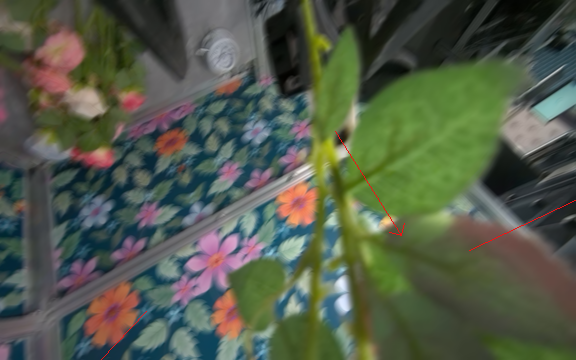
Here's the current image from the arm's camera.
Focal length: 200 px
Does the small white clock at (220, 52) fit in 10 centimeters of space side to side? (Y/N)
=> Y.
